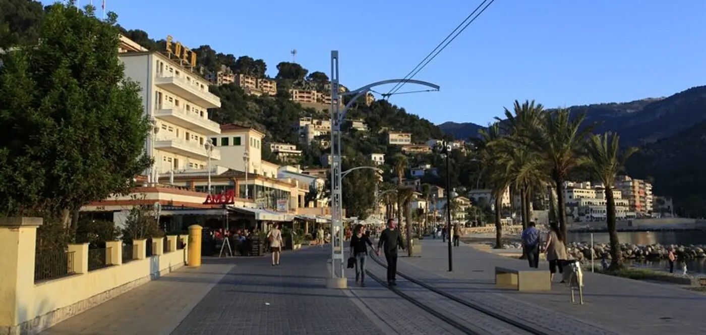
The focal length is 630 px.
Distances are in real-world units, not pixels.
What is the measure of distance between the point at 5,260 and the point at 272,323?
4.32 m

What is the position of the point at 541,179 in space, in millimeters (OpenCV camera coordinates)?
(11925, 782, 40094)

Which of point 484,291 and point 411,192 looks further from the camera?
point 411,192

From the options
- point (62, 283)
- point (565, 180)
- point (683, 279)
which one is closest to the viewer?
point (62, 283)

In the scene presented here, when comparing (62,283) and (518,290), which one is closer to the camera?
(62,283)

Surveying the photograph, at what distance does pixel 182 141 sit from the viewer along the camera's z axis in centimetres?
5978

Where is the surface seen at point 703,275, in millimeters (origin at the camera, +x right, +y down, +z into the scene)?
(19927, 6126, 36031)

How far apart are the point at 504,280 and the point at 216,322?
331 inches

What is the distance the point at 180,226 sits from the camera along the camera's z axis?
39.9m

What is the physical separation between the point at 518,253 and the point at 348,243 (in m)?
20.3

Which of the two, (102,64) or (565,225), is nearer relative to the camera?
(102,64)

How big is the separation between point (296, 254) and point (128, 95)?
20.6 m

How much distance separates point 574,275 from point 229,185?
4613 cm

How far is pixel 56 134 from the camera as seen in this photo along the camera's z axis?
51.4 ft

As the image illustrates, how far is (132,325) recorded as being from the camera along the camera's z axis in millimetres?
11047

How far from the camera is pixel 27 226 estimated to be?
941 centimetres

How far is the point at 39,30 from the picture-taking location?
695 inches

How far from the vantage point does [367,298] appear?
48.0 feet

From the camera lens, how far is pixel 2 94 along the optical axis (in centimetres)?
1608

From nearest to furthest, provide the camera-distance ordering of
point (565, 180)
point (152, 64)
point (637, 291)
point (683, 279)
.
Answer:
1. point (637, 291)
2. point (683, 279)
3. point (565, 180)
4. point (152, 64)

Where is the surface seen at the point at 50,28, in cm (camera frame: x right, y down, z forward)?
(-816, -376, 1709)

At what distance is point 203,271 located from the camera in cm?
2300

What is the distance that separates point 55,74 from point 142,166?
3.63m
